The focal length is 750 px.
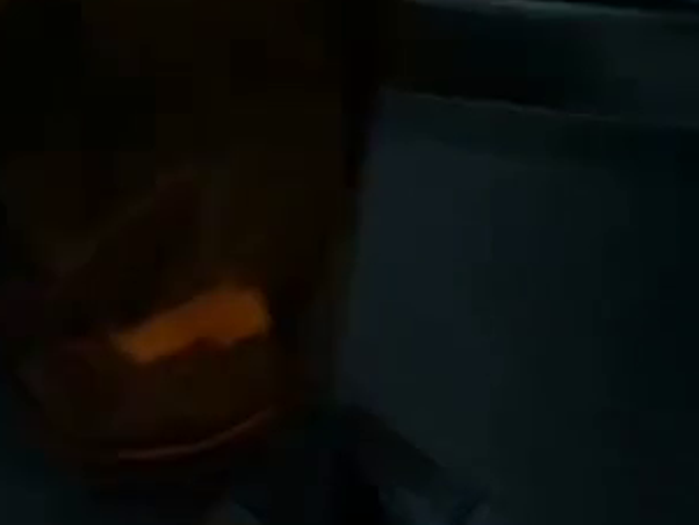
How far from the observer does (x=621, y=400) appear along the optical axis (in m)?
0.130

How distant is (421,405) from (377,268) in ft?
0.110

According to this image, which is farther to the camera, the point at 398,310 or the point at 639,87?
the point at 639,87

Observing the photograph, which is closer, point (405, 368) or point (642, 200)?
point (405, 368)

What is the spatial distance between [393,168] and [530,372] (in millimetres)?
62

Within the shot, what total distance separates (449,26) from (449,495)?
0.498ft

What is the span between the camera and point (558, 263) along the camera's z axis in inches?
6.09

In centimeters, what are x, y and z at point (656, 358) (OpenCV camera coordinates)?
(5.4, 1.7, 13.8)

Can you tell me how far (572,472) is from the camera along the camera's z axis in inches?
4.69

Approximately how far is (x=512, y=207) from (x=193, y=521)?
3.77 inches

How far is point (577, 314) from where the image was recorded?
14.5 cm

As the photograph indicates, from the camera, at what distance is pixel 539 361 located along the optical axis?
0.136 metres

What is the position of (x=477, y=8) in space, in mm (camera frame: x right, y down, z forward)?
(32, -65, 202)

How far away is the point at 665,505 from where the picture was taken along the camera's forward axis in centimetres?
11.6

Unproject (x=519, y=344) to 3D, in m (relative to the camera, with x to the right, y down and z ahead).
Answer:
(0.030, 0.015, 0.138)

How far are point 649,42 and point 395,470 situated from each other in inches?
6.14

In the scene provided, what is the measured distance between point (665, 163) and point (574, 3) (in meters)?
0.052

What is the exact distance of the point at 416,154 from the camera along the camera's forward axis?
0.180m

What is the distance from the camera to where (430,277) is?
5.90 inches

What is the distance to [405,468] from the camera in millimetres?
83
